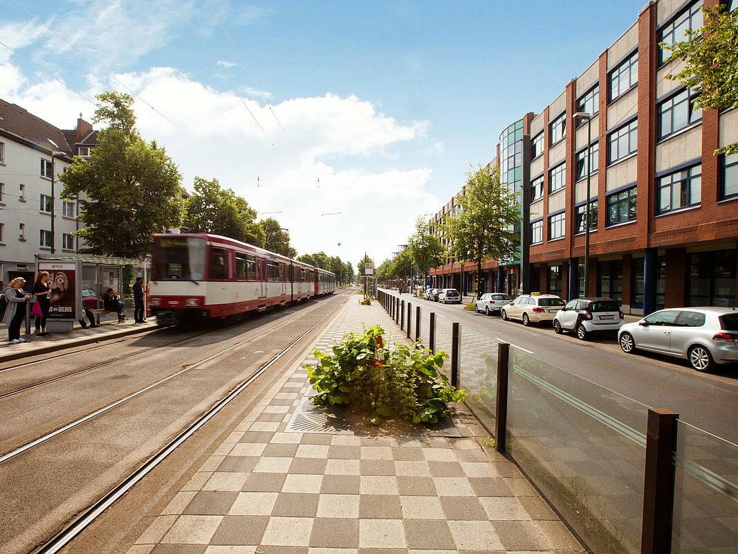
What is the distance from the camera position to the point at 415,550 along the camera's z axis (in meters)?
2.48

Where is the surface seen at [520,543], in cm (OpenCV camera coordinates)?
(94, 166, 258)

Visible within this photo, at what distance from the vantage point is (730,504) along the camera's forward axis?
156cm

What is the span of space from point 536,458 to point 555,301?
17.5 meters

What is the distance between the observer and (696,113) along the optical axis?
1722cm

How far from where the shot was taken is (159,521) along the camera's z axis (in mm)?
2743

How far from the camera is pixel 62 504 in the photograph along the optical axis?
3.06m

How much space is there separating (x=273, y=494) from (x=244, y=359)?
6.41m

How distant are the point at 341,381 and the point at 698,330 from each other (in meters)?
8.98

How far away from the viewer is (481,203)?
30962mm

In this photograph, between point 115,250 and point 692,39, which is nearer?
point 692,39

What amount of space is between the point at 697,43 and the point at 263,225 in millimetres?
71196

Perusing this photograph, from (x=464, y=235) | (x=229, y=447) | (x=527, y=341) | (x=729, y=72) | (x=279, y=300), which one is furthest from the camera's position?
(x=464, y=235)

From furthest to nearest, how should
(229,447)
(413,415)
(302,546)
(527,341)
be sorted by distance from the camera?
(527,341) → (413,415) → (229,447) → (302,546)

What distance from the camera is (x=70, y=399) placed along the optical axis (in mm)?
5774

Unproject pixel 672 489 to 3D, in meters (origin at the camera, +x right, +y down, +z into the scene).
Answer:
(1.31, 0.92, 1.82)

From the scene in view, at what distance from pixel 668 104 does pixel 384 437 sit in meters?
21.9

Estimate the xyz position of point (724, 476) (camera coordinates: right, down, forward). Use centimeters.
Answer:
(133, 75, 158)

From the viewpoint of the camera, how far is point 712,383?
27.5 feet

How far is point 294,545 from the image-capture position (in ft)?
8.13

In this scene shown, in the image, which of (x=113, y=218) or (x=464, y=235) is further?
(x=464, y=235)

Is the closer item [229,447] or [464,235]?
[229,447]

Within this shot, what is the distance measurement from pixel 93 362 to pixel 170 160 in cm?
2148
